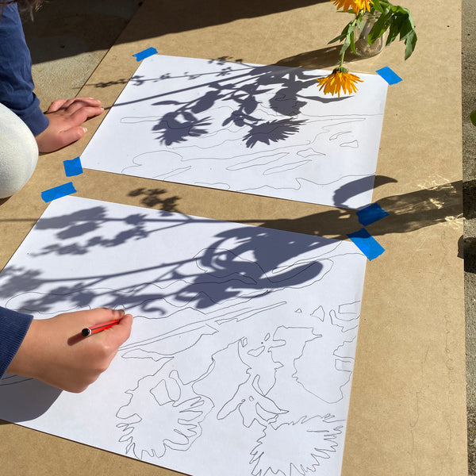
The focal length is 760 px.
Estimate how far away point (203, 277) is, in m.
1.018
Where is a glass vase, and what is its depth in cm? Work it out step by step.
Location: (363, 35)
Endpoints: (367, 57), (370, 13)
Span in the image = sqrt((370 - 367)**2 + (57 - 13)**2) = 44 px
Physical span ~ 7.0 cm
Depth = focal length * physical span / span in the image = 760 * 7.0 / 44 = 120.9 cm
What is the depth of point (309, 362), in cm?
94.8
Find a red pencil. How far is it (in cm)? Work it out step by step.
Location: (99, 328)
Endpoints: (82, 333), (120, 320)
Span in the image = sqrt((120 - 82)**2 + (333 - 320)**2) = 40 px
Physical span ~ 5.0 cm
Depth = focal length * physical span / span in the image = 760 * 5.0 / 40 = 95.0 cm
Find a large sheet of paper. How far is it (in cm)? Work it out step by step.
Location: (243, 132)
Endpoints: (105, 120), (378, 143)
Span in the image = sqrt((378 - 105)**2 + (143 - 120)**2) = 274 px
Physical span ~ 41.7 cm
Depth = focal length * physical span / span in the image = 760 * 41.7 / 274 = 115.7 cm
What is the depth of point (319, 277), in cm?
100.5
